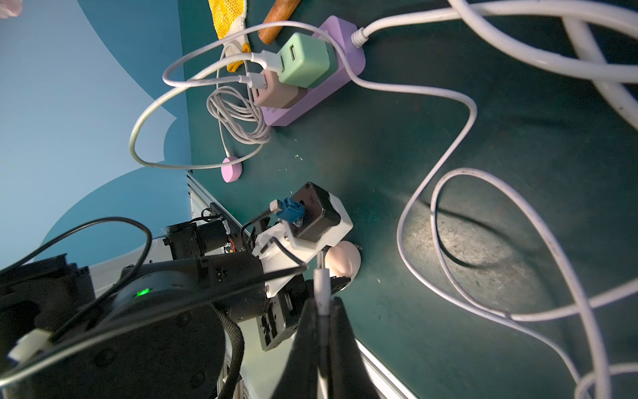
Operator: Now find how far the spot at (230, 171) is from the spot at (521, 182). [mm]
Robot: 448 mm
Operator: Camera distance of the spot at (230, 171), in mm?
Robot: 463 mm
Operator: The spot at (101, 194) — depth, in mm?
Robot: 621 mm
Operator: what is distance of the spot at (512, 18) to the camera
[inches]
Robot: 5.9 in
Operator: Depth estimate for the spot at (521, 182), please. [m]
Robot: 0.161 m
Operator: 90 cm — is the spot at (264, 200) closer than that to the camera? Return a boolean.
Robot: true
